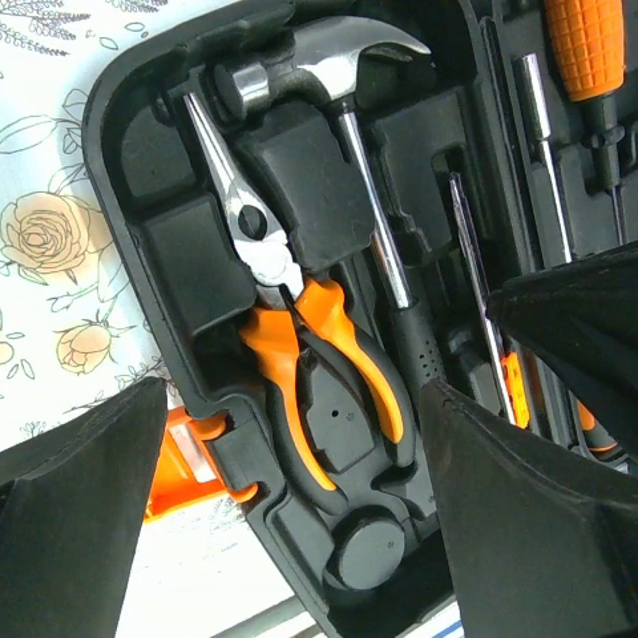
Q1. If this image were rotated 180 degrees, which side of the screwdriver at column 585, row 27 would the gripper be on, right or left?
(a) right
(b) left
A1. a

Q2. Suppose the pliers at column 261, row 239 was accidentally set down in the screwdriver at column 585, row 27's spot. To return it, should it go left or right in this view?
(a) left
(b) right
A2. a

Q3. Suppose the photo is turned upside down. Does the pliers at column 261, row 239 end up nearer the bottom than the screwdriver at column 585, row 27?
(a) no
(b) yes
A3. a

